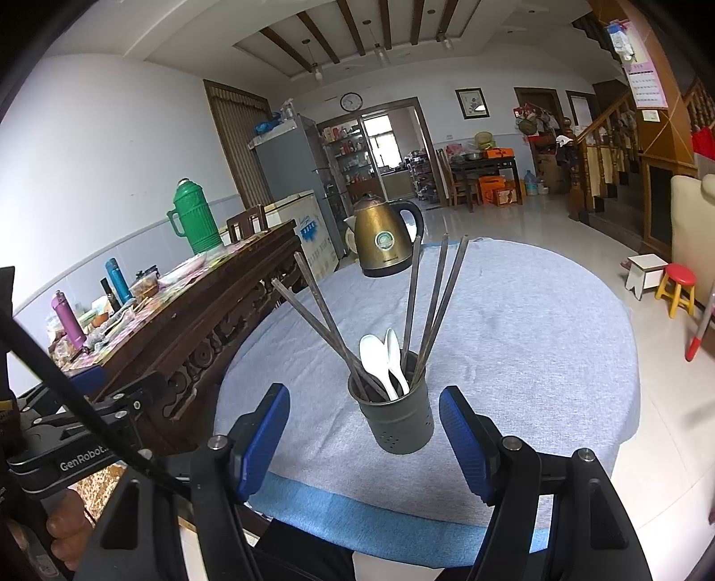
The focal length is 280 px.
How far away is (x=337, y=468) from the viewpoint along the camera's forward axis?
295 mm

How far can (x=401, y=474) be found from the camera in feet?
0.873

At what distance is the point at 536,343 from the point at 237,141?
3.239 metres

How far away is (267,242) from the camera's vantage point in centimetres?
87.2

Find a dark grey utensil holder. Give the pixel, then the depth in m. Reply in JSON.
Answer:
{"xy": [400, 423], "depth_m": 0.259}

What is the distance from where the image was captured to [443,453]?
275 mm

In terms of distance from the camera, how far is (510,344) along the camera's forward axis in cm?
38.6

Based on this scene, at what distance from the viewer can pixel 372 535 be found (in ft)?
0.684

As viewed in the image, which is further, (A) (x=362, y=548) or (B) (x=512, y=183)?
(B) (x=512, y=183)

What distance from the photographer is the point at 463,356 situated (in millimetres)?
402

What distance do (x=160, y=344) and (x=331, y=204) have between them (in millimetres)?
2938

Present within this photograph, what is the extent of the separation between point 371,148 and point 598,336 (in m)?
4.860

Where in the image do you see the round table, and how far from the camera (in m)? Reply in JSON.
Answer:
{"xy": [536, 321], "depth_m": 0.407}

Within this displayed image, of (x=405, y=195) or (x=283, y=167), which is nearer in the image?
(x=283, y=167)

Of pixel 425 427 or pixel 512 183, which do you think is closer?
pixel 425 427

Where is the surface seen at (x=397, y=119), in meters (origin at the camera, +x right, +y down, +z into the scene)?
(0.611, -3.412, 3.903)

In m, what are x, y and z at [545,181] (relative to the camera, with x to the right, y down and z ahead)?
(3.217, -2.333, 3.596)

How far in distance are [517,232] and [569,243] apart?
63.1 centimetres

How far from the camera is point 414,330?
0.503 meters
